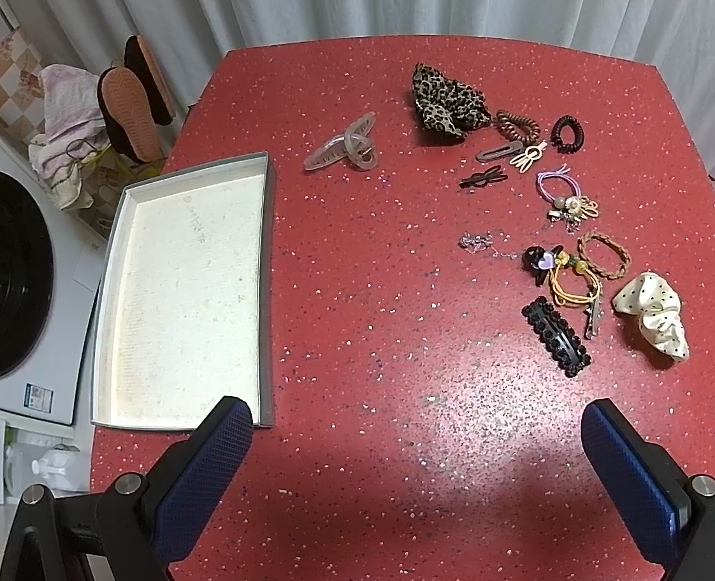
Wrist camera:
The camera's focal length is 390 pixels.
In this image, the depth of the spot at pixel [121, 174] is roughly 1.077 meters.
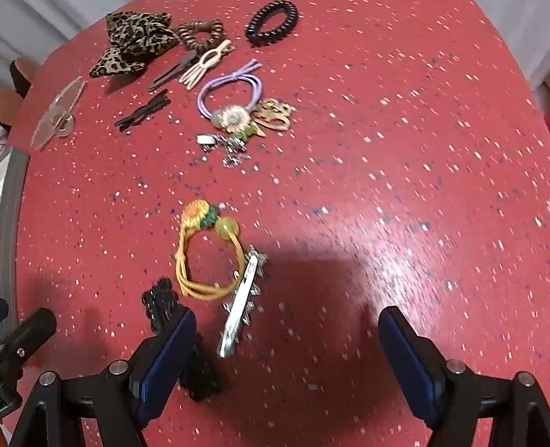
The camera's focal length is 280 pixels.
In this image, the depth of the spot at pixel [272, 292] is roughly 0.150 meters.
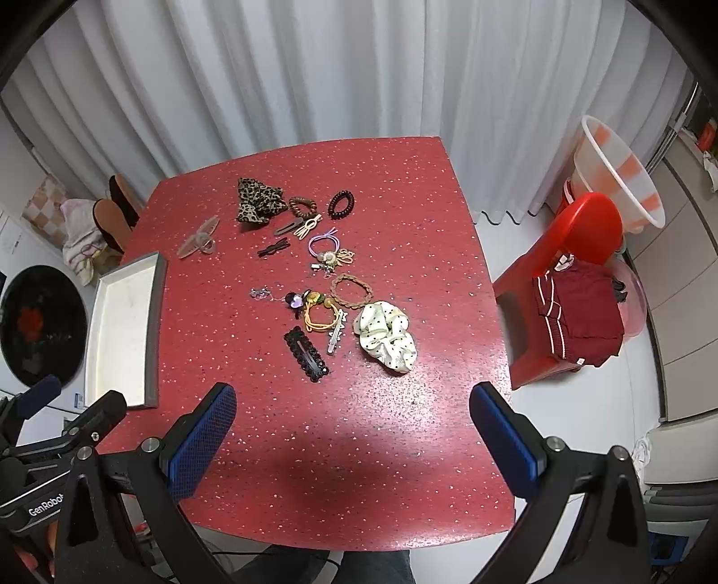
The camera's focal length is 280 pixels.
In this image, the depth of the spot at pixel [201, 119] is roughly 0.638 meters.
